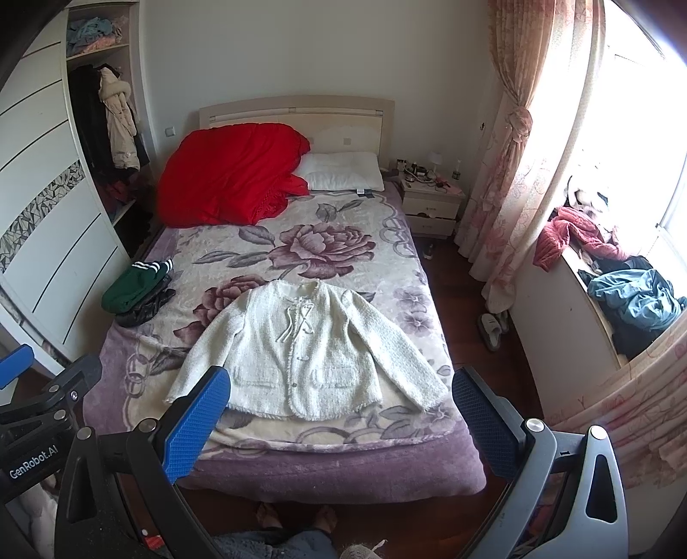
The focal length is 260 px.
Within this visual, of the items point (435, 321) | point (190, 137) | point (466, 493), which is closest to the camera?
point (466, 493)

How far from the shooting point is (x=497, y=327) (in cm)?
142.9

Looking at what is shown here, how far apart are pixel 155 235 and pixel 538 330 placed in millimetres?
3082

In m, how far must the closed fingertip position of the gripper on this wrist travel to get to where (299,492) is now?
0.737

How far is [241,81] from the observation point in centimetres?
135.3

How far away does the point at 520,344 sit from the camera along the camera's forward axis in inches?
53.79

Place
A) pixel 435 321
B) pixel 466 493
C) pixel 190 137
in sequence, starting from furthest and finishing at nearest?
pixel 190 137 > pixel 435 321 > pixel 466 493

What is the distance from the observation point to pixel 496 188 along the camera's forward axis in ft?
4.317

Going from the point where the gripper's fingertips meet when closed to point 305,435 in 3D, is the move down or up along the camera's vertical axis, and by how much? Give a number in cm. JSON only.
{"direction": "down", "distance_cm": 38.2}

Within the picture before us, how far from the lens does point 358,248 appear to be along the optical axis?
1.250 metres

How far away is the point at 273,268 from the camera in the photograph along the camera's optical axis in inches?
44.97

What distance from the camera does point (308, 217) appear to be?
55.02 inches

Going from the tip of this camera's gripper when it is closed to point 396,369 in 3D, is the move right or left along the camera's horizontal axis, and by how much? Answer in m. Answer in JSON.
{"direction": "right", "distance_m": 0.193}

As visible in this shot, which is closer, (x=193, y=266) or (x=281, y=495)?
(x=281, y=495)

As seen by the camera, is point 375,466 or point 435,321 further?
point 435,321

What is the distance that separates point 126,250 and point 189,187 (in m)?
0.975

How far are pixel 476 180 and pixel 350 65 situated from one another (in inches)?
47.83

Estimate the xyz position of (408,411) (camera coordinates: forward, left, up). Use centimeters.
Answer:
(75.2, -22.2, -37.6)

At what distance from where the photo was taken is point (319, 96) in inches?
56.48

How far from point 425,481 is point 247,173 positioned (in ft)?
5.325

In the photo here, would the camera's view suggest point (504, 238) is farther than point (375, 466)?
Yes

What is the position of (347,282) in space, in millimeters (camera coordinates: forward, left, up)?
(1104, -38, 42)

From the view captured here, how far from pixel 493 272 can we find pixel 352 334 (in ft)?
3.885

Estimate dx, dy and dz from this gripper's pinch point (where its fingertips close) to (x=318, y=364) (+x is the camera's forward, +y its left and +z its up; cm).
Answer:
(70.1, 6.6, -19.6)

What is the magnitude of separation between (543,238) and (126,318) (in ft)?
6.692

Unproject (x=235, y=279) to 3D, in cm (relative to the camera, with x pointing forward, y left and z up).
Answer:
(108.0, 44.5, 5.7)

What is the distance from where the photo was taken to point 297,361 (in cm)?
83.1
